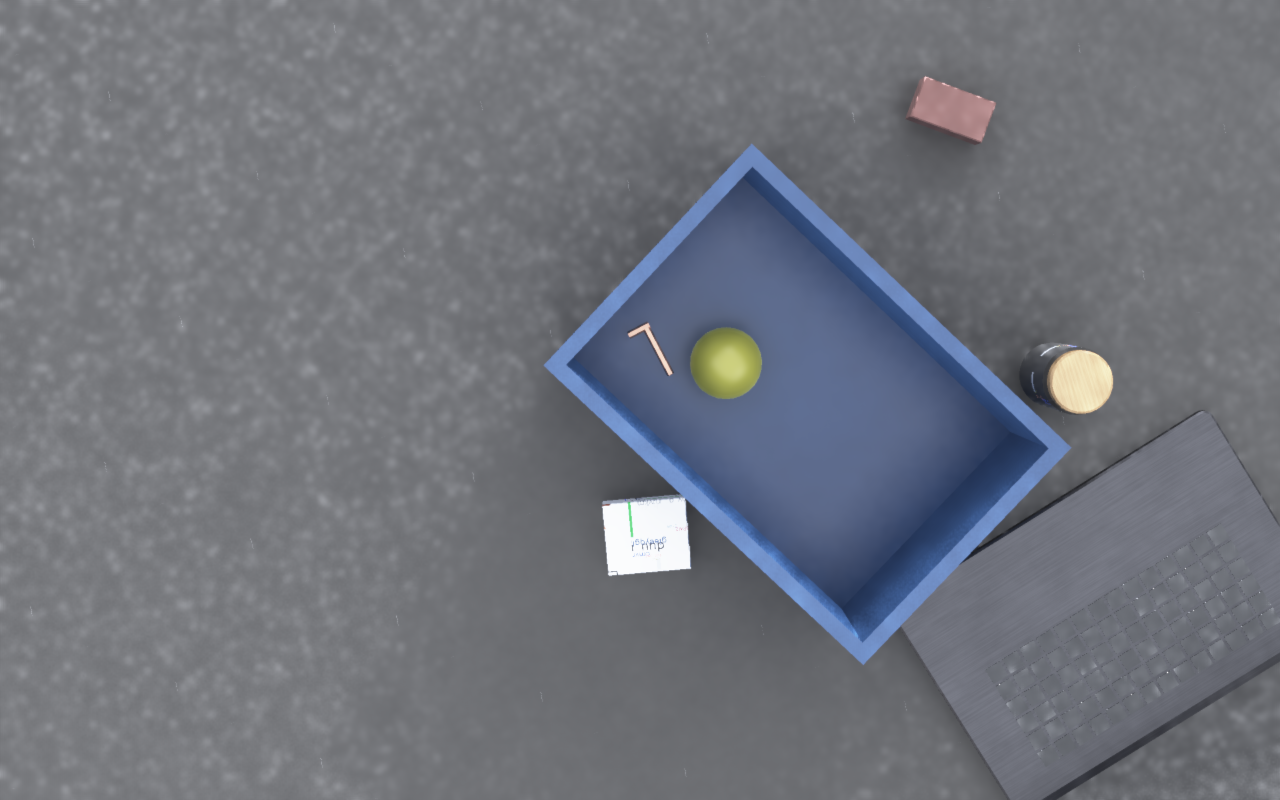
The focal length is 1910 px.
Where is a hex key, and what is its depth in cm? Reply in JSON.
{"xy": [654, 345], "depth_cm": 179.6}
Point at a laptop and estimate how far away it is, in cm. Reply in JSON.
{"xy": [1122, 634], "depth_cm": 181.3}
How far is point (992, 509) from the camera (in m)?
1.65
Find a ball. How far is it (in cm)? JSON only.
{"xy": [725, 363], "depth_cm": 173.8}
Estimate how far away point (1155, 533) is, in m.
1.81
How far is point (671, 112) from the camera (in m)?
1.79
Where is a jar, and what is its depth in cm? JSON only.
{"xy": [1066, 378], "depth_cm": 168.1}
